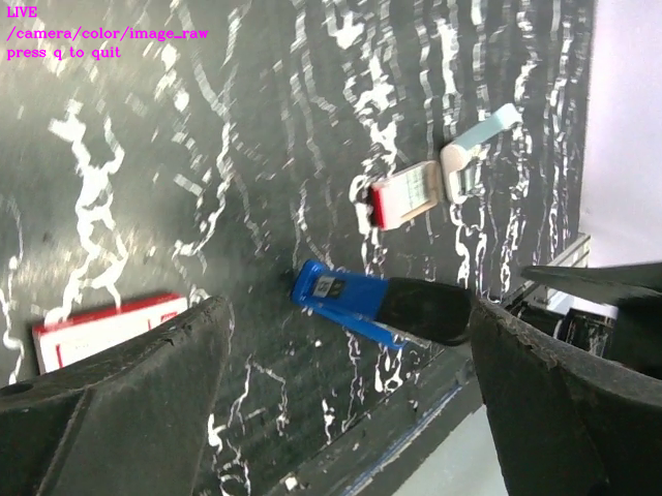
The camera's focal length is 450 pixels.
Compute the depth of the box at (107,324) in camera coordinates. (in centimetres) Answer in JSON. {"estimate_cm": 22.1}
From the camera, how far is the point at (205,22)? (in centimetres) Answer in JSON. {"estimate_cm": 24.4}
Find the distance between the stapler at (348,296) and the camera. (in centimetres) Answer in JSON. {"estimate_cm": 26.4}
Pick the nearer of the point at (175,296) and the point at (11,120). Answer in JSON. {"estimate": "point at (11,120)"}
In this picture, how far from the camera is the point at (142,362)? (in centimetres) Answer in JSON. {"estimate_cm": 9.0}
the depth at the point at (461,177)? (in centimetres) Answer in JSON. {"estimate_cm": 43.3}
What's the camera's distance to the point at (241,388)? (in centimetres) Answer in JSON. {"estimate_cm": 30.3}
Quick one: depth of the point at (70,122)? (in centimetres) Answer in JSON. {"estimate_cm": 20.9}
